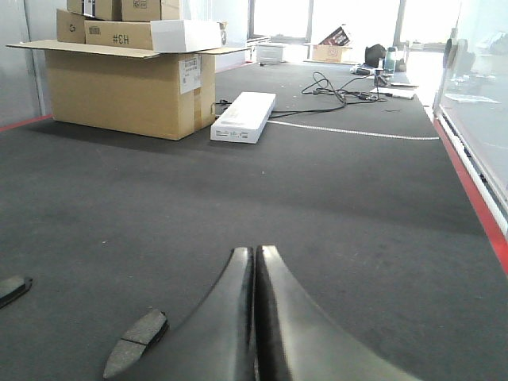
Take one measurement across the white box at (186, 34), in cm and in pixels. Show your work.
Real size ≈ 7.3 cm
Endpoints: (186, 20), (186, 51)
Size in the image = 51 − 20 = 31 px
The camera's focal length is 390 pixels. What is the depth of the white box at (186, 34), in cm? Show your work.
Depth = focal length × real size / size in the image = 390 × 7.3 / 31 = 91.8 cm
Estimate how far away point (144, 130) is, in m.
1.169
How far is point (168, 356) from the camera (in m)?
0.069
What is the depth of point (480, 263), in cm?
62.2
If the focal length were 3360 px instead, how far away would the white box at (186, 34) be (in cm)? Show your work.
Depth = focal length × real size / size in the image = 3360 × 7.3 / 31 = 791.2 cm
